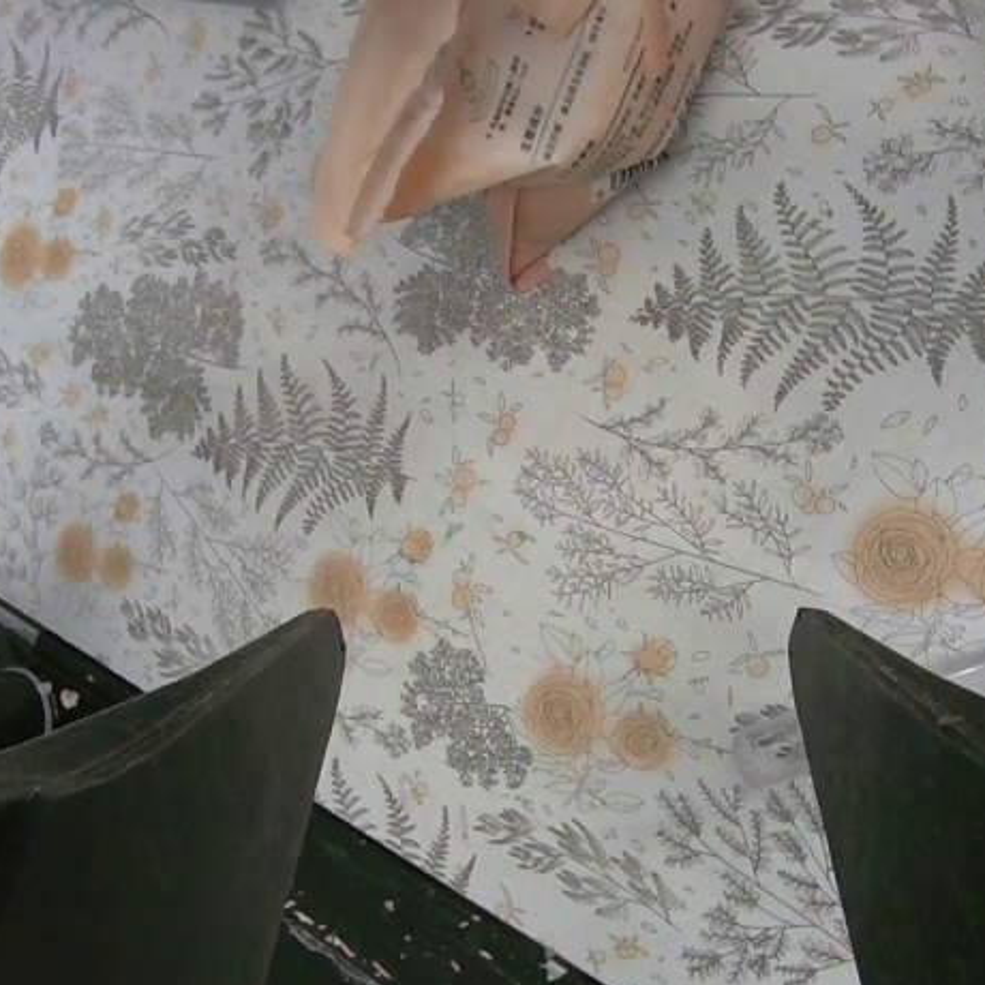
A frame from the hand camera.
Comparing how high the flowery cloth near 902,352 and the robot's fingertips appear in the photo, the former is higher.
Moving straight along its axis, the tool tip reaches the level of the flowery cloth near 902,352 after 20.0 cm.
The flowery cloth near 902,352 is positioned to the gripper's right.
